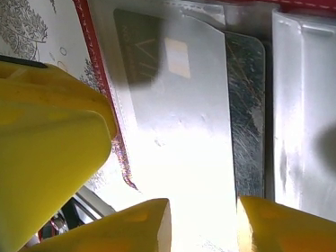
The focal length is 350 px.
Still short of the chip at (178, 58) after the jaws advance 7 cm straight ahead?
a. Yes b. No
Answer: b
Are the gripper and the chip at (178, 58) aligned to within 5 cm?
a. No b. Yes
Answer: b
